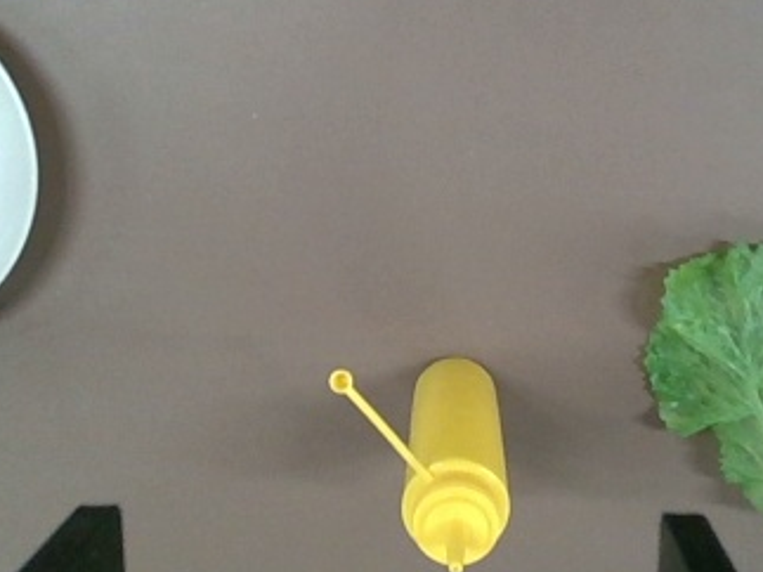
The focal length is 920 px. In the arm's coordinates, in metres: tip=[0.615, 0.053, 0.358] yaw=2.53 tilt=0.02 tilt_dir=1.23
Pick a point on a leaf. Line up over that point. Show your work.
Leaf: at (752, 360)
Where the gripper would land: (431, 223)
Gap right in the picture ≈ 0.179 m
Gap up in the picture ≈ -0.079 m
Picture right, in the arm's axes = (cos(yaw), sin(yaw)) = (cos(2.53), sin(2.53)) = (-0.819, 0.574)
Picture up, in the arm's axes = (-sin(yaw), cos(yaw)) = (-0.574, -0.819)
Move = gap right * picture right + gap up * picture up = 0.179 * (-0.819, 0.574) + (-0.079) * (-0.574, -0.819) = (-0.101, 0.167) m
Goal = tip + move = (0.615, 0.053) + (-0.101, 0.167) = (0.514, 0.220) m
Length of the move = sqrt((-0.101)^2 + 0.167^2) = 0.195 m
Lined up before moving (within 0.02 m)? 0.195 >= 0.02, so no
